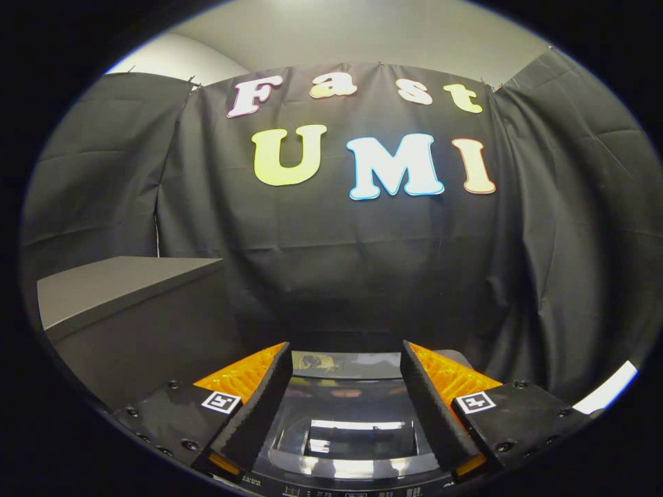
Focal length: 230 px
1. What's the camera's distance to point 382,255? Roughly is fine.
~80 cm
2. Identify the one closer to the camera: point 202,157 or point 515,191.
point 515,191
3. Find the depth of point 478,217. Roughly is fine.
~75 cm
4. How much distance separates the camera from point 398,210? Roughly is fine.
~78 cm
